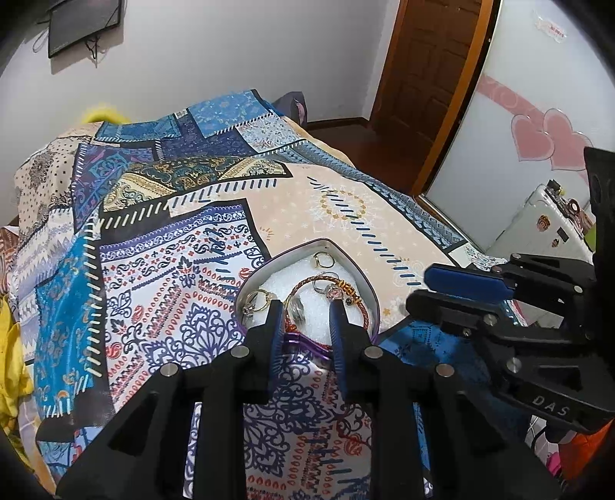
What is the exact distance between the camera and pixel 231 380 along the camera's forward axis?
0.063m

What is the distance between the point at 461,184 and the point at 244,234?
113.6cm

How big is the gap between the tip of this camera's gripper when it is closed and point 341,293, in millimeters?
49

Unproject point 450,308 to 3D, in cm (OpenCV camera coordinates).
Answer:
(7.1, 3.0, 10.0)

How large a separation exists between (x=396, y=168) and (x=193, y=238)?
5.518ft

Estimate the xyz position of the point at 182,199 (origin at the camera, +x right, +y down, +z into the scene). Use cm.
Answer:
(-13.3, -5.1, 22.2)

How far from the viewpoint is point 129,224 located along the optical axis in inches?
7.55

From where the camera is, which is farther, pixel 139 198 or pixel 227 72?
pixel 227 72

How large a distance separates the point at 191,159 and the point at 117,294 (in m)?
0.194

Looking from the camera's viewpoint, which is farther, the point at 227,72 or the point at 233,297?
the point at 227,72

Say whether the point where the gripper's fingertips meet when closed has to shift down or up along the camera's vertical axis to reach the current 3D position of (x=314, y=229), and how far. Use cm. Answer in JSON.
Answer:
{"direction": "up", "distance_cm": 5.4}

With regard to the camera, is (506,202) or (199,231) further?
(506,202)

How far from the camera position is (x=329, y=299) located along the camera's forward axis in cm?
17.1

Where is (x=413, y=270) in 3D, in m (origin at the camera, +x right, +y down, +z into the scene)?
(0.103, 0.022, 0.213)

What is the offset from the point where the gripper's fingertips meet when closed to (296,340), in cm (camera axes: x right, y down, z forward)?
(-0.7, 2.4, 1.1)

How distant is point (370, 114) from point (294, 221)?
2085mm

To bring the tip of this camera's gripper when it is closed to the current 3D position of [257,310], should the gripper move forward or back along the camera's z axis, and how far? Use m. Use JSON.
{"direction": "forward", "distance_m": 0.033}

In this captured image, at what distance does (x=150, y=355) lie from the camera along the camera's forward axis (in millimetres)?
136

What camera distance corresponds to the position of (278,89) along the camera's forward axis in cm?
129.1

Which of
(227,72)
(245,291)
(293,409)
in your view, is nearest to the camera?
(293,409)

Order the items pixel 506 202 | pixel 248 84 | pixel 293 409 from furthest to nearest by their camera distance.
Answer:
pixel 248 84
pixel 506 202
pixel 293 409

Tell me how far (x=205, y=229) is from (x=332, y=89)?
1.815 meters

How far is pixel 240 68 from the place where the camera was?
3.377 ft

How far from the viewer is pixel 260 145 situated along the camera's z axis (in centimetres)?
49.8

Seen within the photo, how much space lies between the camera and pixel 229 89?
3.600 feet

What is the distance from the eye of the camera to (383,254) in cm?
22.7

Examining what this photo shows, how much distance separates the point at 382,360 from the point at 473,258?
0.251 metres
